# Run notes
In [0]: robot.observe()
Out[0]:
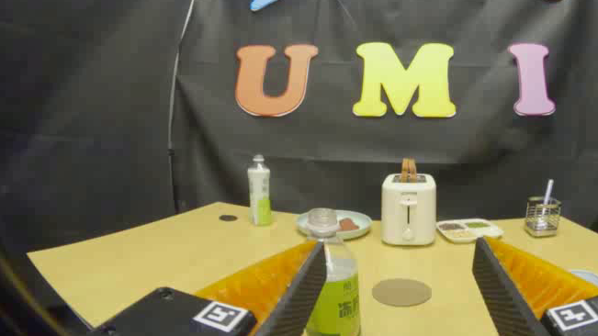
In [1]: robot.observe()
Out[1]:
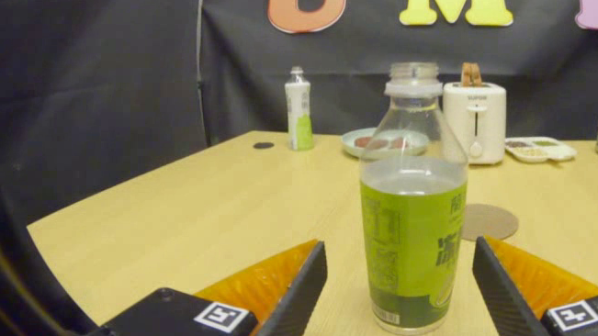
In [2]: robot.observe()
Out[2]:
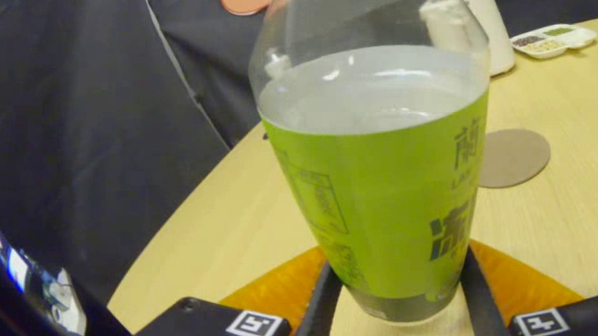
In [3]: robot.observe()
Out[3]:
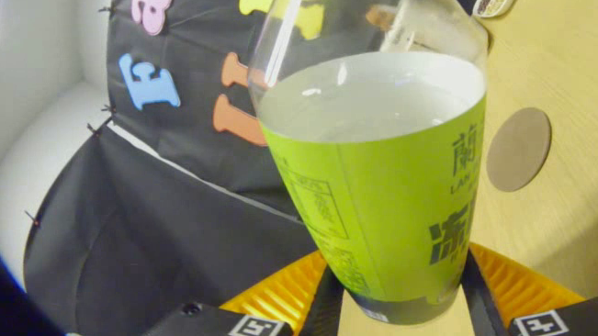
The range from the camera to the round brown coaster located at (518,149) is 9.4 inches.
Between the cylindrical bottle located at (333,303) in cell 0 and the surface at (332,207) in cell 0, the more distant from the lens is the surface at (332,207) in cell 0.
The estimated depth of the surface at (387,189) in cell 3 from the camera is 2.5 inches.
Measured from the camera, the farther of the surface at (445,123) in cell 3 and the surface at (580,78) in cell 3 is the surface at (580,78) in cell 3.
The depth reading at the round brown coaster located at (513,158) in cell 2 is 8.7 inches.
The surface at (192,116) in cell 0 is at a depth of 42.3 inches.
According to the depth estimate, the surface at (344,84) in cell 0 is 37.2 inches from the camera.
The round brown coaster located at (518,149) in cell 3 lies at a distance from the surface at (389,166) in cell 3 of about 10.6 inches.
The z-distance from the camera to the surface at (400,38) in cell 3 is 2.1 inches.
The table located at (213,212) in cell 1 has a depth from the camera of 15.6 inches.
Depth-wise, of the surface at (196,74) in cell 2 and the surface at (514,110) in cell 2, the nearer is the surface at (514,110) in cell 2.
